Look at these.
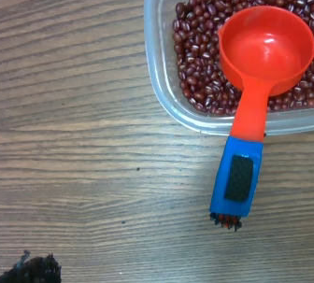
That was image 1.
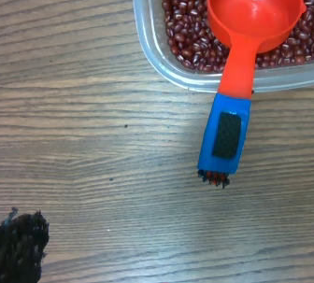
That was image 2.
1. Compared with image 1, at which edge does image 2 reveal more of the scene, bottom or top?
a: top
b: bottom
b
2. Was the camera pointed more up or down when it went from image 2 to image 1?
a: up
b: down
a
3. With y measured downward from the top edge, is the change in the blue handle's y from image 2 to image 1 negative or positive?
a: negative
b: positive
b
